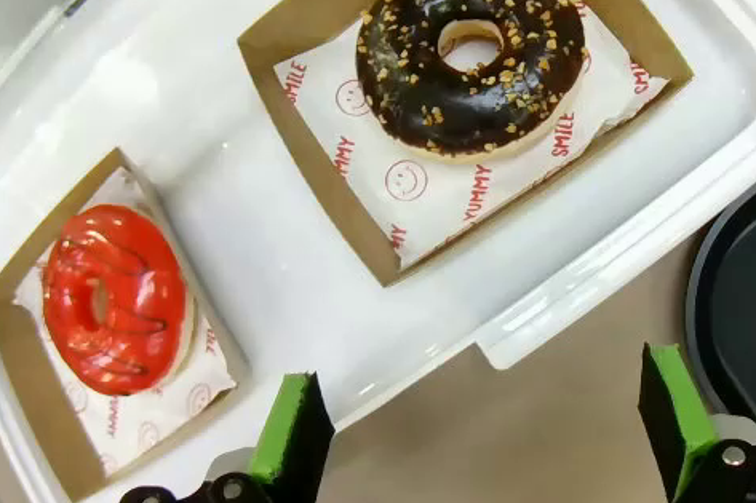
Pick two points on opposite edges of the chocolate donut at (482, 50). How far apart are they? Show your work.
Physical span ≈ 9.0 cm
Opposite edges: (358, 77), (582, 30)
Span in pixels = √((582 - 358)² + (77 - 30)²) = 229 px
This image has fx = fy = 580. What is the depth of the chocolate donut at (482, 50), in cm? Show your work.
Distance from the camera = focal length × physical span / span in pixels = 580 × 9.0 / 229 = 22.8 cm
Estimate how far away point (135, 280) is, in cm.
23.2
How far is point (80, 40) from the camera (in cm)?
29.7
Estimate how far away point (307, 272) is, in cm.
25.2
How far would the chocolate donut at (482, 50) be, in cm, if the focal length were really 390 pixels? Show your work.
Distance from the camera = focal length × physical span / span in pixels = 390 × 9.0 / 229 = 15.3 cm
